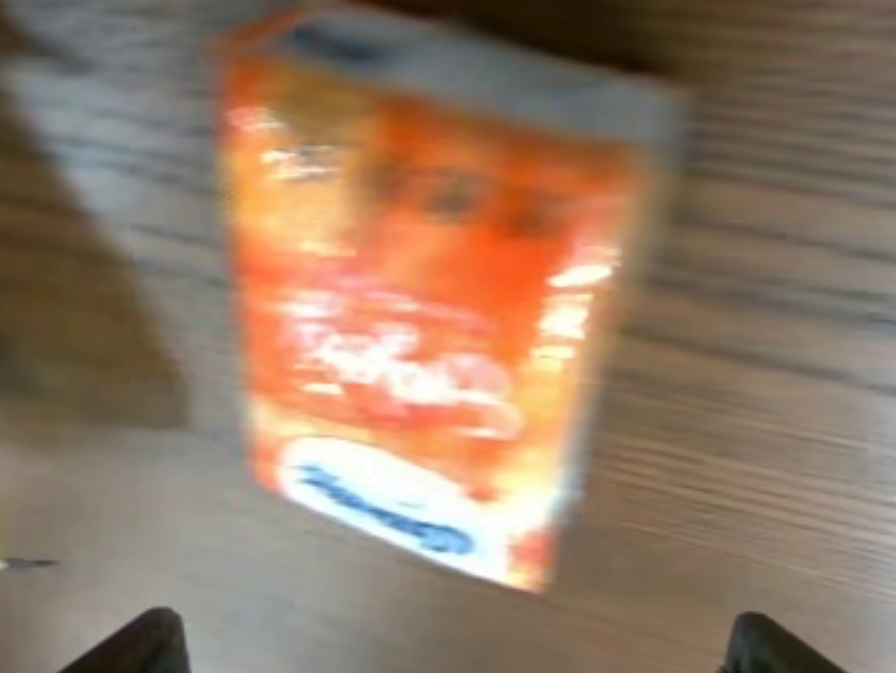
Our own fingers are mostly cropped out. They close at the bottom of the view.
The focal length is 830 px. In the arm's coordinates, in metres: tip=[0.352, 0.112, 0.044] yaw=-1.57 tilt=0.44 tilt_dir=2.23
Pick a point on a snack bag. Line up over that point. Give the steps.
Snack bag: pixel (449, 159)
Where the gripper would land: (509, 512)
Gap right in the image: about -0.009 m
Gap up in the image: about 0.050 m
Image right, in the arm's axes = (cos(yaw), sin(yaw)) = (cos(-1.57), sin(-1.57)) = (0.001, -1.000)
Image up, in the arm's axes = (-sin(yaw), cos(yaw)) = (1.000, 0.001)
Move = gap right * image right + gap up * image up = -0.009 * (0.001, -1.000) + 0.050 * (1.000, 0.001) = (0.050, 0.009) m
Target = tip + move = (0.352, 0.112) + (0.050, 0.009) = (0.402, 0.121) m
Distance to move = sqrt(0.050^2 + 0.009^2) = 0.051 m
Lined up already (within 0.02 m)? 0.051 >= 0.02, so no
